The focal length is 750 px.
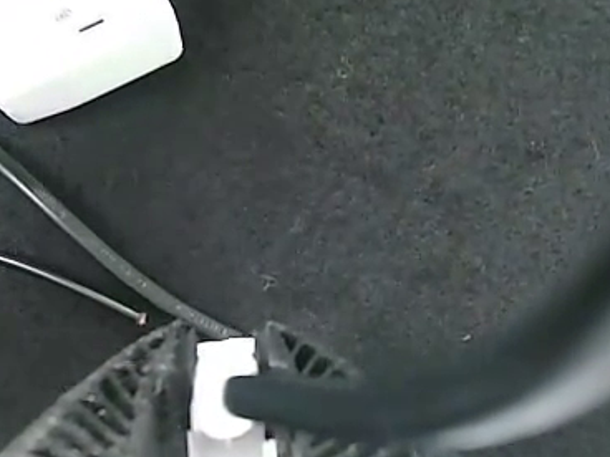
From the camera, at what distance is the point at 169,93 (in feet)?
0.640

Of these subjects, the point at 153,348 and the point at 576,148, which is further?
the point at 576,148

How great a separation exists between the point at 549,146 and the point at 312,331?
0.252ft

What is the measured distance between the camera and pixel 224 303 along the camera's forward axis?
0.603 ft

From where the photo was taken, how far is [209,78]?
196 mm

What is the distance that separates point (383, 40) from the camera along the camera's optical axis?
0.199 m

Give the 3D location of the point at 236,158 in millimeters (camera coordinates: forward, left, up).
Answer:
(192, 18, 18)

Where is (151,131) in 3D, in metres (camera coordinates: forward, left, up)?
(0.193, 0.040, 0.025)

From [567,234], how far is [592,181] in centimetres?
1.5

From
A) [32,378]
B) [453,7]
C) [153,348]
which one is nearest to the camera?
[153,348]

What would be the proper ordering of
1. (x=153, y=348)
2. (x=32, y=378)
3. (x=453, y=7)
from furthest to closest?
(x=453, y=7)
(x=32, y=378)
(x=153, y=348)

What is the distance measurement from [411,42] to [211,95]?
5.5 centimetres

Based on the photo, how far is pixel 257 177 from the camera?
0.191 m

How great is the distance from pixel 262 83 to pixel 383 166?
0.038 meters

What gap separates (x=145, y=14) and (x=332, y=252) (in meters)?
0.074

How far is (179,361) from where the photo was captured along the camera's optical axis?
0.384 feet

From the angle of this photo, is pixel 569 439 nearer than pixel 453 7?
Yes

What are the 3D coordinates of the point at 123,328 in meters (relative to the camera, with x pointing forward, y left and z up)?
(0.182, 0.044, -0.024)

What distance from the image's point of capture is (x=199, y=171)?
19.1 centimetres

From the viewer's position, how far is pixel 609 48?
7.90 inches

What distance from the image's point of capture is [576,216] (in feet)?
0.627

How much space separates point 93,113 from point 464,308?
4.18 inches
